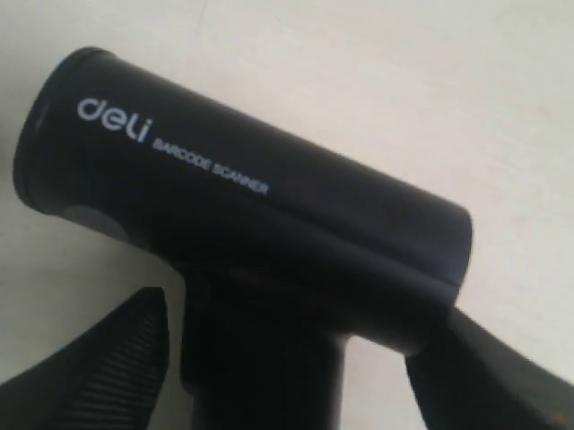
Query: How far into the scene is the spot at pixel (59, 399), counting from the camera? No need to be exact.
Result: 0.07 metres.
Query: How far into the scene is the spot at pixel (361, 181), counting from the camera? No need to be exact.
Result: 0.10 metres.
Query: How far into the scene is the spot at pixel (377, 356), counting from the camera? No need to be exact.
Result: 0.15 metres.
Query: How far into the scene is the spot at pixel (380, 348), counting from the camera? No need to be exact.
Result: 0.15 metres.
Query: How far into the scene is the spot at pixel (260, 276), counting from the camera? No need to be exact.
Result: 0.09 metres.
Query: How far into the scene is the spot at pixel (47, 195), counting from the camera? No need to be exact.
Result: 0.09 metres.
